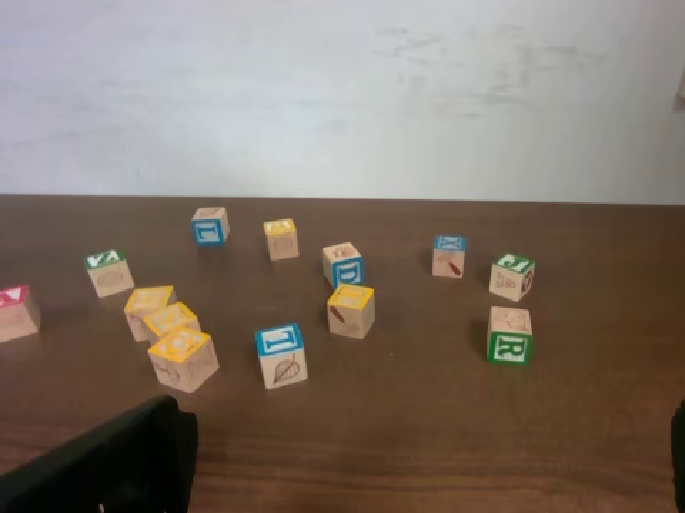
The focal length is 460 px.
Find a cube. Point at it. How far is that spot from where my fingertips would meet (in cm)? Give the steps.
Where the fingertips would meet: at (408, 425), depth ~ 9.5 cm
Cube: at (6, 307), depth ~ 35.8 cm
Forward = object depth - fingertip depth = 35.8 - 9.5 = 26.3 cm
Right of the fingertips ~ -31.5 cm
Down from the fingertips ~ 0.6 cm
Straight-line distance = sqrt(forward**2 + right**2 + down**2) = sqrt(26.3**2 + (-31.5)**2 + 0.6**2) = 41.0 cm
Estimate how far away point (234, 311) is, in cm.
40.5
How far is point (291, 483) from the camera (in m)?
0.264
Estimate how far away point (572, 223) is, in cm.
57.9
